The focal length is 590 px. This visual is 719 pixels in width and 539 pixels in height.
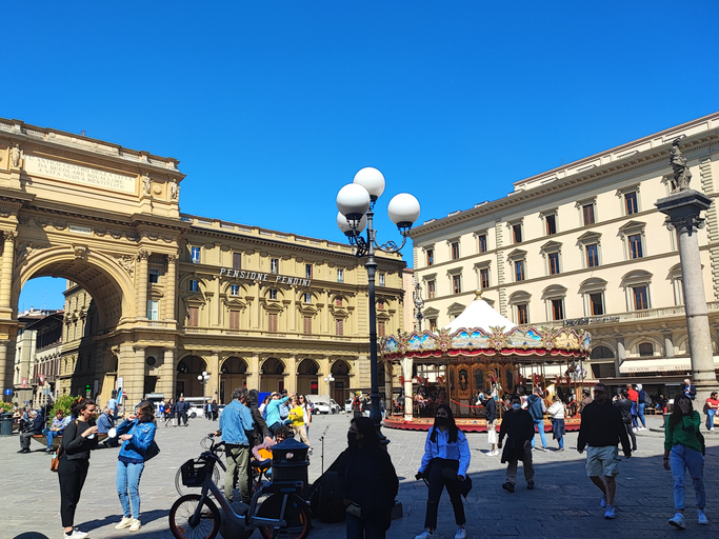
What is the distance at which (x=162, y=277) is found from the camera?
42.8m

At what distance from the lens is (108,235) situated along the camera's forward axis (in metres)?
40.5

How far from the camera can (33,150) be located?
3767 cm

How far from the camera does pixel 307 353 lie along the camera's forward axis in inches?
2059

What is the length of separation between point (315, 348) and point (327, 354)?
4.65 feet

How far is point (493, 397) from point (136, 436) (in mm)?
11142

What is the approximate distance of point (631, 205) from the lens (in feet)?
127

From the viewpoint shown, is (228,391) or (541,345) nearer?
(541,345)

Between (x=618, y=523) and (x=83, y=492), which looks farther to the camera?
(x=83, y=492)

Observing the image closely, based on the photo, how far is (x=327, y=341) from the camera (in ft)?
176

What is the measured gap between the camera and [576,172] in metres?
43.5

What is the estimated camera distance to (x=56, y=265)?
40026 millimetres

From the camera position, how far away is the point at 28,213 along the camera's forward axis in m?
37.1

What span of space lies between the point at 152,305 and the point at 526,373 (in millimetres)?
28576

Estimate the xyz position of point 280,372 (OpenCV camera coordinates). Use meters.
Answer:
(-7.00, 9.09, 52.01)

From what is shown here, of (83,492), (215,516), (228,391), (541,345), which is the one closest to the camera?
(215,516)

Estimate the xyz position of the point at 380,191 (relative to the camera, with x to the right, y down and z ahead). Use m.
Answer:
(0.39, -1.47, 11.05)

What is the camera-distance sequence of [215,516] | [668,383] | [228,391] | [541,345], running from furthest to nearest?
1. [228,391]
2. [668,383]
3. [541,345]
4. [215,516]

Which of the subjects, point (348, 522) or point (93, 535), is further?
point (93, 535)

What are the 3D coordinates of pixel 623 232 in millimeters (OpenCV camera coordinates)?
(17146, -2424, 38776)

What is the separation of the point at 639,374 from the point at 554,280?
9121 mm

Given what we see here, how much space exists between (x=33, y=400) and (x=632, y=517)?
70.8 metres

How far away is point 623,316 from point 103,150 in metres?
36.5
